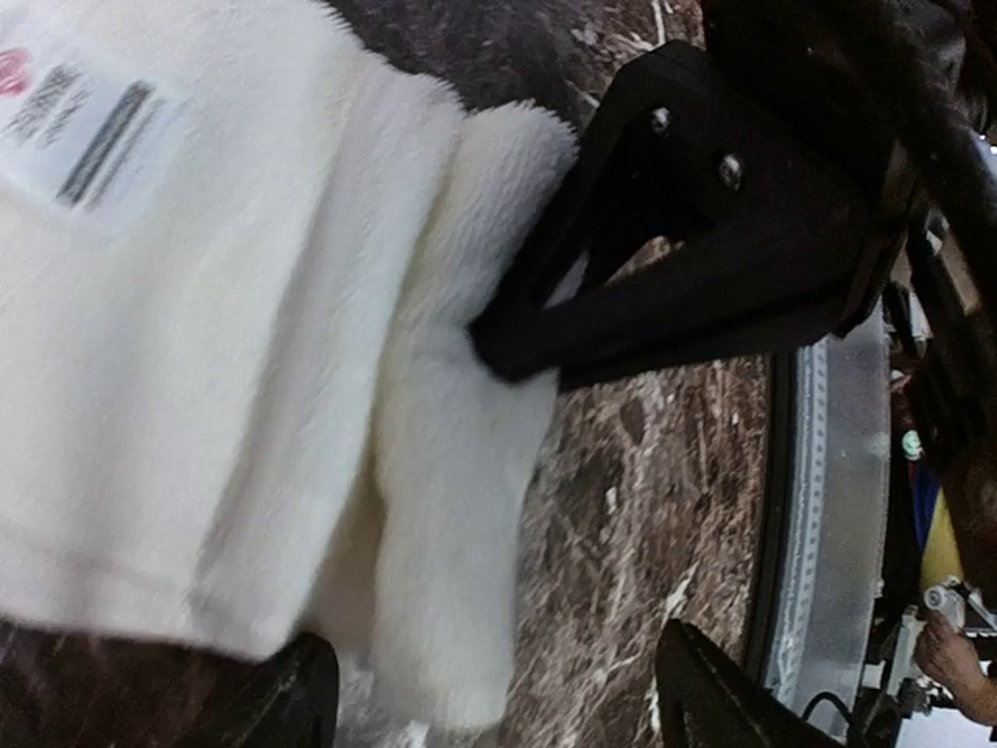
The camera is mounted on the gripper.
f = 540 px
In the direction the gripper is pointing, how far off is the towel near (313, 405)? 0.7in
Does the towel near (313, 405) lie left or right of the jaws? Left
How far is the label near (64, 148) beyond where the jaws currently end, along the gripper axis? 0.7in
How far laterally do the gripper fingers have to travel to be aligned with the label near (64, 148)? Left by 3.1in
Point the gripper at the label near (64, 148): going by the camera picture, up or down? Up
Where does the towel near (313, 405) lie vertically with respect to the gripper's line of approach, according to the wrist camera? Up by 1.8in
